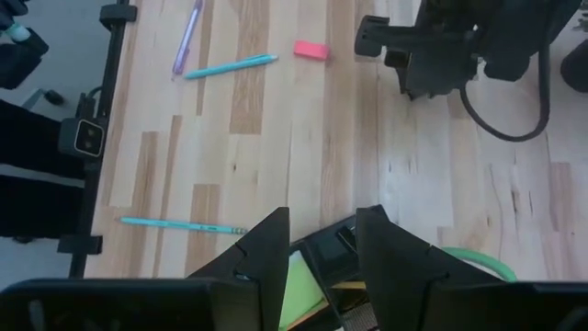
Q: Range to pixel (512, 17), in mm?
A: 216 mm
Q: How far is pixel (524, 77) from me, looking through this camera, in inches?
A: 17 in
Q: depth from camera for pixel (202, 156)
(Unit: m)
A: 0.43 m
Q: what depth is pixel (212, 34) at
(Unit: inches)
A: 18 in
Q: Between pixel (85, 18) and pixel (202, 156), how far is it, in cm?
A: 153 cm
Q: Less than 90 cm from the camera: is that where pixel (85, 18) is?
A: no
